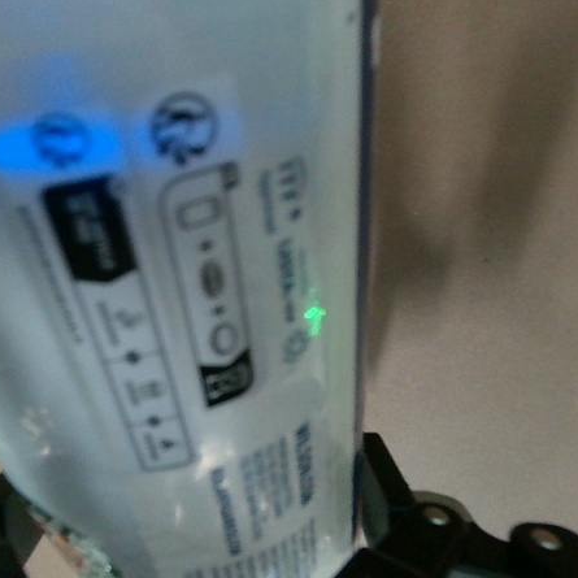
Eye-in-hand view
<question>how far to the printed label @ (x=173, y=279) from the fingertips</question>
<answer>11.2 cm</answer>
